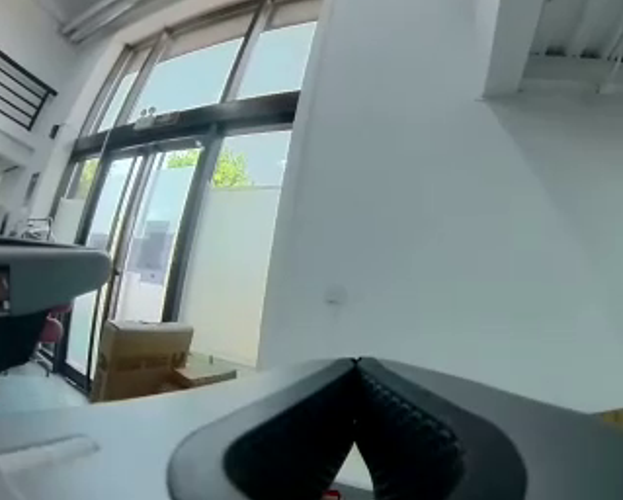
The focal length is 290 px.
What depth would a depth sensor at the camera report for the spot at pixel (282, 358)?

1.50 metres

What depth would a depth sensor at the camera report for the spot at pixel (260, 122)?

2.27 metres

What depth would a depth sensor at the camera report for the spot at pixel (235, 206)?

2.26 metres

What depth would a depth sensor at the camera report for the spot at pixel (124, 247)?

2.61 metres

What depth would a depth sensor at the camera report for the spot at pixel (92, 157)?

3.27 metres

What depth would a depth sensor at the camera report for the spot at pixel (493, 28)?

0.93 metres

